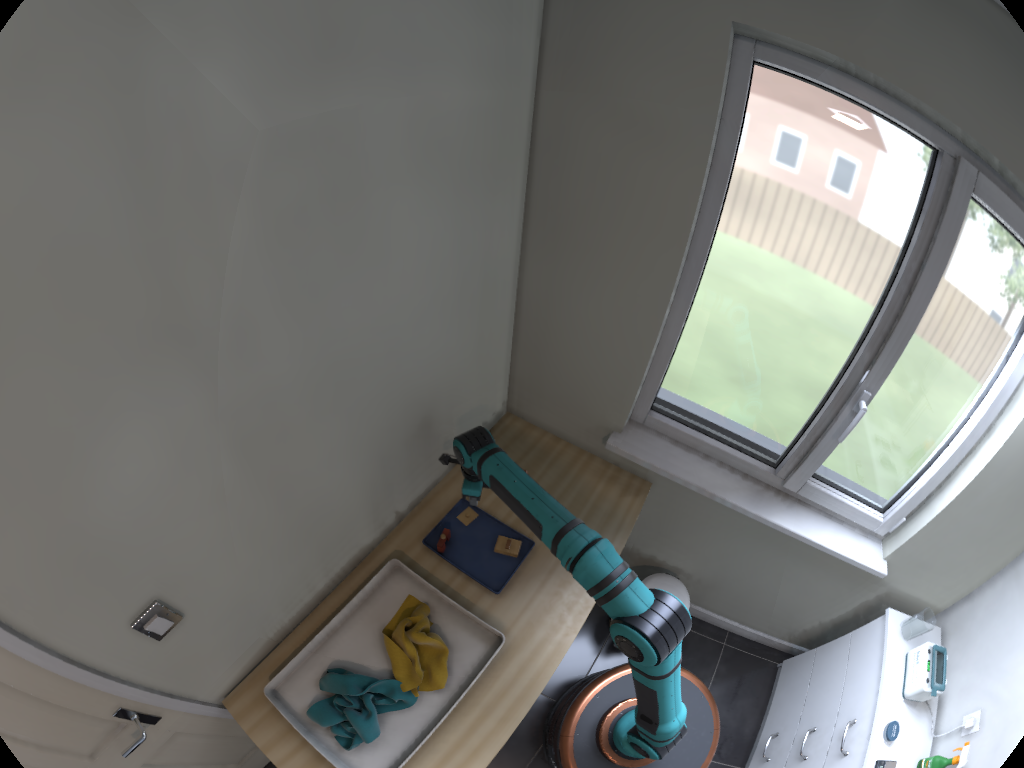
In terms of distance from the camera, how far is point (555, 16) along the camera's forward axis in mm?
561

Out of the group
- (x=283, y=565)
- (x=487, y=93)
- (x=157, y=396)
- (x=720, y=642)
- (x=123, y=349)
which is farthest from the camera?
(x=720, y=642)

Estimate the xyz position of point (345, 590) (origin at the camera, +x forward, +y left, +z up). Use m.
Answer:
(0.826, 0.444, -0.550)

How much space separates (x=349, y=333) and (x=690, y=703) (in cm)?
151.6

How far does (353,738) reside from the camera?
1.692 ft

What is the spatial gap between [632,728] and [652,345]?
108.8 centimetres

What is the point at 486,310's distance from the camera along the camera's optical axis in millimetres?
984

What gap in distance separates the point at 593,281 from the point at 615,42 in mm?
608

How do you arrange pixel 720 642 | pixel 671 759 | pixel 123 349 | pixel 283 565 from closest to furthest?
pixel 123 349 < pixel 283 565 < pixel 671 759 < pixel 720 642

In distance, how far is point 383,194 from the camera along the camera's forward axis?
1.748ft

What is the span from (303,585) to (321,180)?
2.845 feet

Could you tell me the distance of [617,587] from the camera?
1.785 feet

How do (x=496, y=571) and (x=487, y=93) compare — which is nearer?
(x=487, y=93)

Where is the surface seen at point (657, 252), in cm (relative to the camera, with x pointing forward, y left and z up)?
(79.4, -34.0, 30.8)

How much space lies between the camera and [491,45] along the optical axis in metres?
0.526

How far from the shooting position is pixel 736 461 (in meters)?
1.051

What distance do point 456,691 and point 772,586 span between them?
1.277 metres

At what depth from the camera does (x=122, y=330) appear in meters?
0.259

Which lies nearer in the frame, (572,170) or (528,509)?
(528,509)

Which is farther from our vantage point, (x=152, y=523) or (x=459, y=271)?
(x=459, y=271)

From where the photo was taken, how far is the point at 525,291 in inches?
42.09

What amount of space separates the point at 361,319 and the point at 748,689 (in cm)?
221.7

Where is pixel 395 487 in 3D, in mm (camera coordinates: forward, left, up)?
(943, 311, -277)
